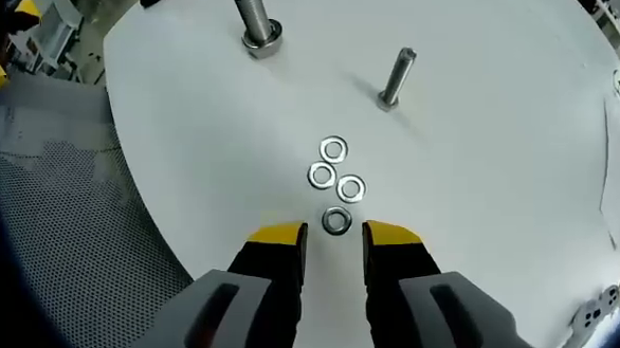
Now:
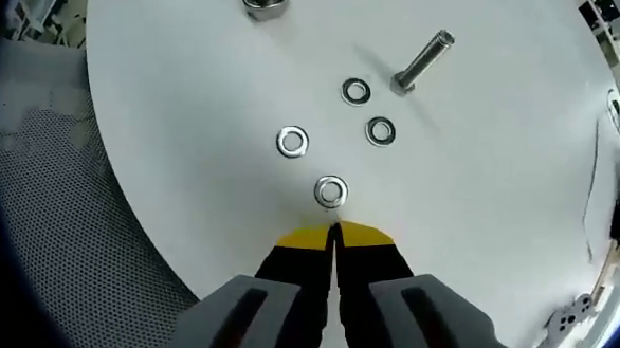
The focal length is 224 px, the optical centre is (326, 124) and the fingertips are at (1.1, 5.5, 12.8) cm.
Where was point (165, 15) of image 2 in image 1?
[177, 57]
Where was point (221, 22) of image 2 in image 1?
[227, 62]
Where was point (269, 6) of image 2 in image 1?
[265, 46]
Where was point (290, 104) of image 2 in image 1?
[291, 128]
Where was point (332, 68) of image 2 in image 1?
[324, 93]
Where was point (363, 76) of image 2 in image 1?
[352, 98]
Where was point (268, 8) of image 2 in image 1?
[265, 48]
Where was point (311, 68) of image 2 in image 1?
[306, 95]
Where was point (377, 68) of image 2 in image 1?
[364, 89]
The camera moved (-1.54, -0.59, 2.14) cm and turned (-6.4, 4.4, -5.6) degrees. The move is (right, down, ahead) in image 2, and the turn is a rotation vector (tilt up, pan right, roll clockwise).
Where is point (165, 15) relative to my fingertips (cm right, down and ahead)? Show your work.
Match in image 1: (177, 57)
Lens distortion: too large to triangulate
Depth ≈ 14.6 cm
Right of the camera ≈ -14.6 cm
Down from the camera ≈ -9.9 cm
From the fingertips = (right, down, depth) − fingertips = (-14.6, -9.9, 14.6) − (1.1, 5.5, 12.8) = (-15.7, -15.4, 1.8) cm
Between the fingers? no
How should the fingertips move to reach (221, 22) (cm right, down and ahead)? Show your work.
Match in image 1: (227, 62)
Lens distortion: too large to triangulate
Depth ≈ 14.6 cm
Right of the camera ≈ -8.0 cm
Down from the camera ≈ -7.8 cm
From the fingertips = (right, down, depth) − fingertips = (-8.0, -7.8, 14.6) − (1.1, 5.5, 12.8) = (-9.1, -13.3, 1.8) cm
Between the fingers? no
